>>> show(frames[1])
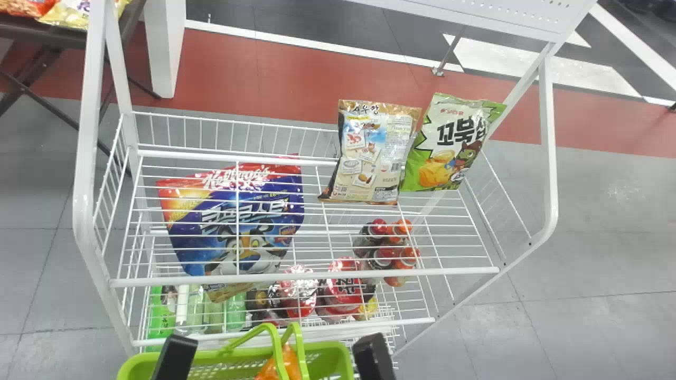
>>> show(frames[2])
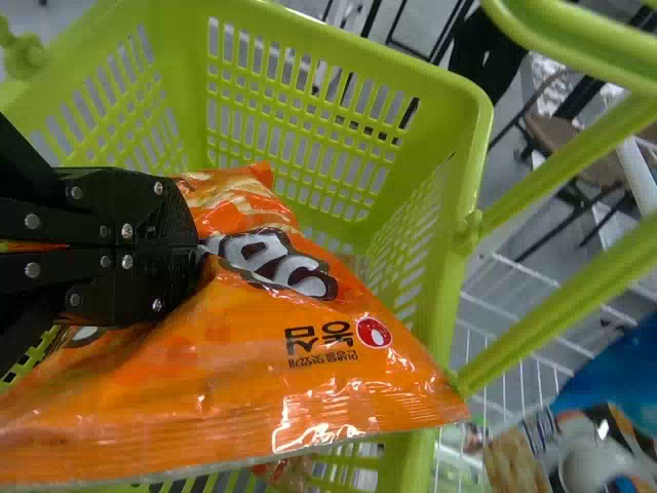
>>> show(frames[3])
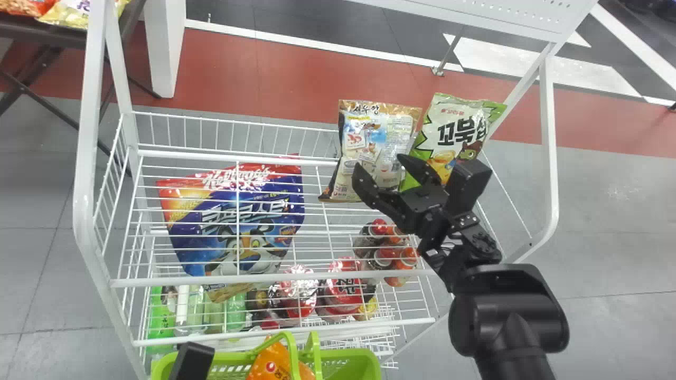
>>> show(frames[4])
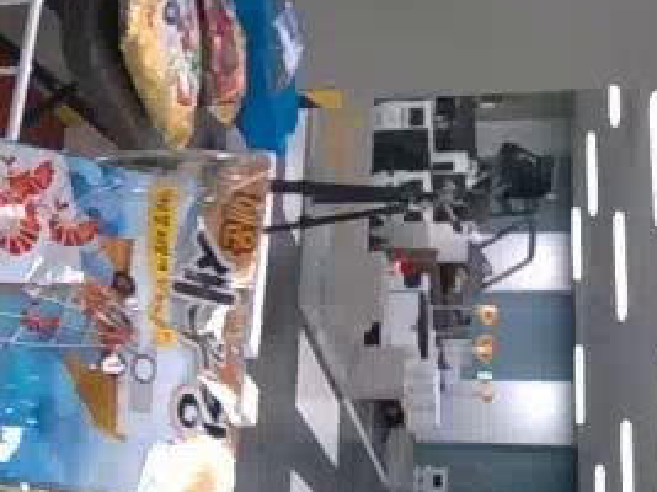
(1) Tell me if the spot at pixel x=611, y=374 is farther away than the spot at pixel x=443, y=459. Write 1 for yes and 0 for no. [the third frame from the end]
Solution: 0
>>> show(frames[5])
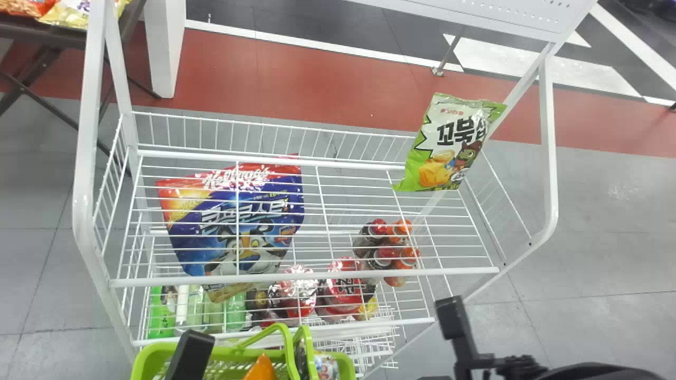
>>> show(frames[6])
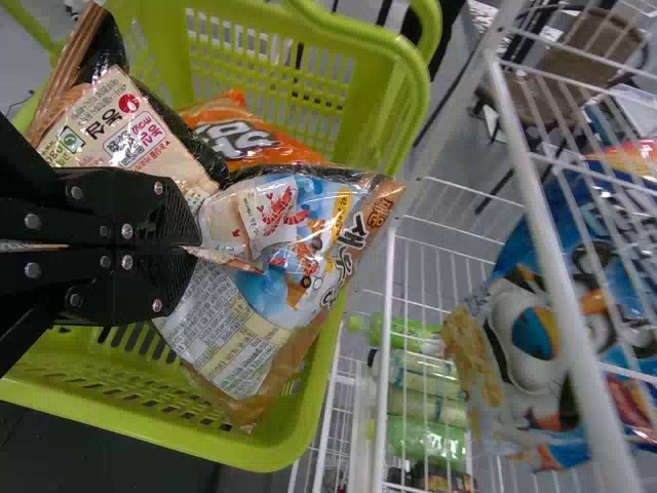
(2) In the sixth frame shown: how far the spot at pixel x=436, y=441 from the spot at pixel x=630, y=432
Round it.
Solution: 0.39 m
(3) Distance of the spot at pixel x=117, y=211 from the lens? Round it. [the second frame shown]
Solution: 0.14 m
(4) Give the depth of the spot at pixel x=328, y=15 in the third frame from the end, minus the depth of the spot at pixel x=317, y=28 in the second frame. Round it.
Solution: 1.92 m
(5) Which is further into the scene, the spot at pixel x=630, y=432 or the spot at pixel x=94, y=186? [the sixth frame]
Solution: the spot at pixel x=630, y=432
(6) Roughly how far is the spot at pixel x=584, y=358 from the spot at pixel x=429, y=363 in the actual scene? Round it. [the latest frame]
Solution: 0.56 m
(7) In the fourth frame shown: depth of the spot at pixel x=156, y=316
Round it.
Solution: 0.21 m
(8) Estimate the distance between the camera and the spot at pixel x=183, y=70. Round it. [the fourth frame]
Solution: 1.19 m
